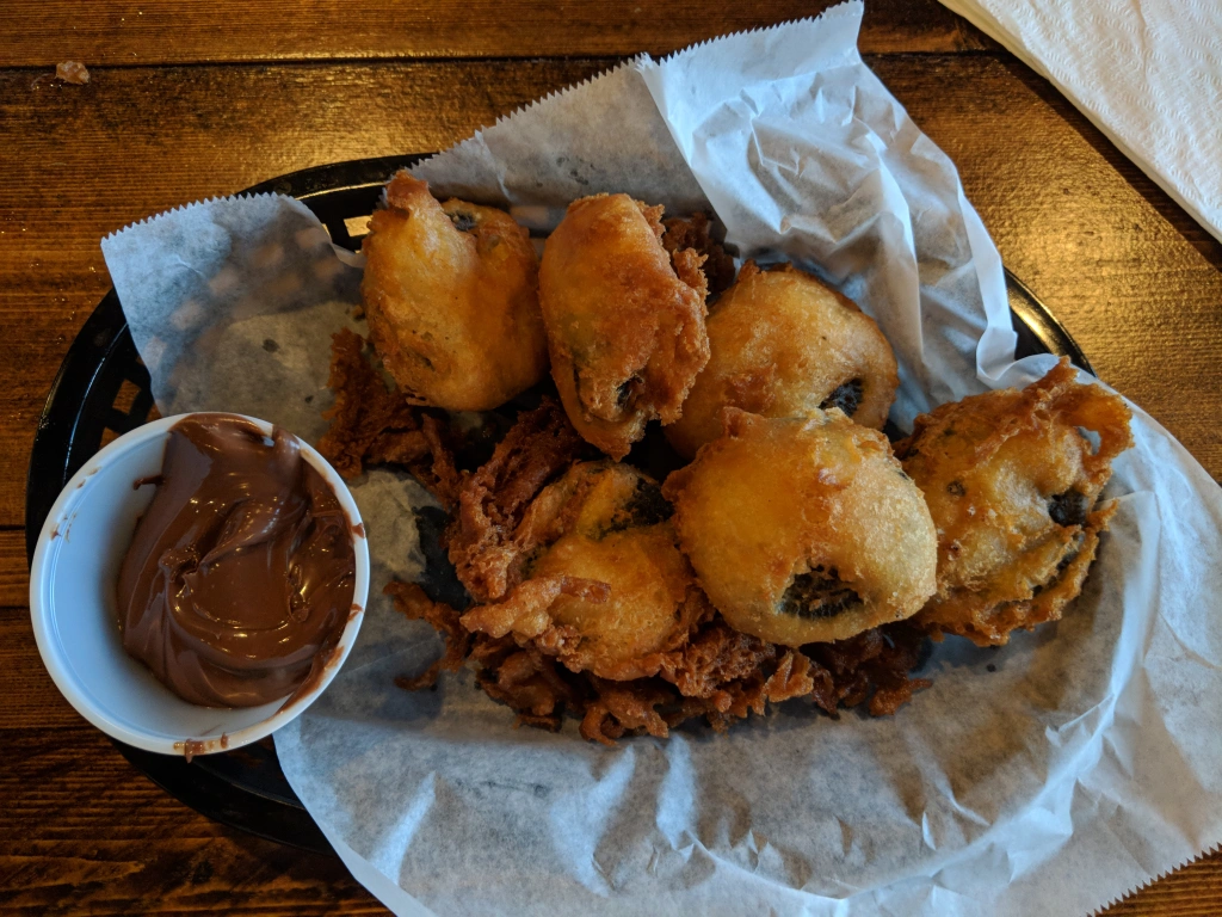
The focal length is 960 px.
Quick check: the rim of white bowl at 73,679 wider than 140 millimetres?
no
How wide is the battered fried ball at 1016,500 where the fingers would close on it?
about 50 millimetres
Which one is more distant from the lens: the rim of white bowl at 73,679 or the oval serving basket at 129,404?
the oval serving basket
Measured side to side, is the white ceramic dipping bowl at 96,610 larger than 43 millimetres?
yes
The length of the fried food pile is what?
about 174 millimetres
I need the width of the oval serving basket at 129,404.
about 155 millimetres
